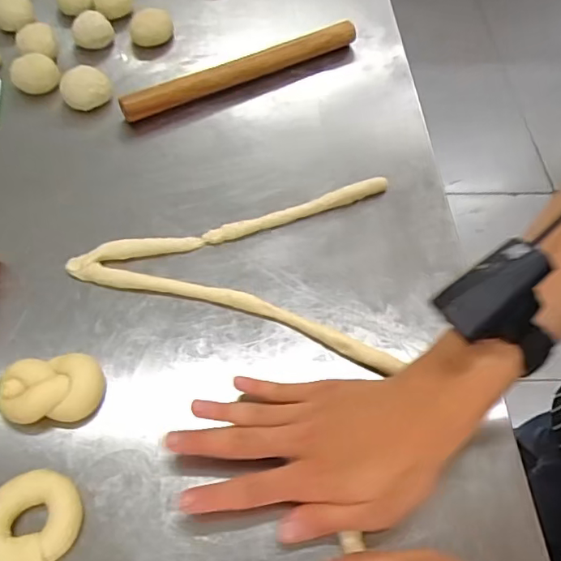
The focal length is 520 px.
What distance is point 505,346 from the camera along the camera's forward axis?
329 millimetres

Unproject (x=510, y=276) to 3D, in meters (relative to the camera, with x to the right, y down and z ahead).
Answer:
(0.137, -0.003, 0.307)

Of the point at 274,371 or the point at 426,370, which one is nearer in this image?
the point at 426,370

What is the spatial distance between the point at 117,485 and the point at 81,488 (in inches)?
0.96

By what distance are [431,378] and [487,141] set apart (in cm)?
151.9

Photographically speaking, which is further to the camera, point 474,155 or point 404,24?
point 404,24

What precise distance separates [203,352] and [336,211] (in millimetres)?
195

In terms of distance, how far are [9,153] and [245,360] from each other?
334 millimetres

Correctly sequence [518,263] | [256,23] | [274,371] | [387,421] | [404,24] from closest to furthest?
[518,263]
[387,421]
[274,371]
[256,23]
[404,24]

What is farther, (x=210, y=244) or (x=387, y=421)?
(x=210, y=244)

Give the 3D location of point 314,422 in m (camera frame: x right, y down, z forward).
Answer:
(0.024, 0.100, 0.363)

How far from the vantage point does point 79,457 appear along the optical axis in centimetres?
37.3

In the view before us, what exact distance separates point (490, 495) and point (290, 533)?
15.1 centimetres

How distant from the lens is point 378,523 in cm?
33.0

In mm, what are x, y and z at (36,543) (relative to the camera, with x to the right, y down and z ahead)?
(-158, 170, 333)

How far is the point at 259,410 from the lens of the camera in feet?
1.232

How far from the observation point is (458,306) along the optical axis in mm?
312

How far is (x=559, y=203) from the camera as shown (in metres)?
0.328

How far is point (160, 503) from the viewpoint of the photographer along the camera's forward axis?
0.359 m

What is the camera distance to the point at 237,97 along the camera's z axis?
0.609 m

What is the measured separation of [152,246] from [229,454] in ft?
0.689

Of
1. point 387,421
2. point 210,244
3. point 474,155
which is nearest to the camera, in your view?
point 387,421

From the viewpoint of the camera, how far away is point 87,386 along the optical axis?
0.396m
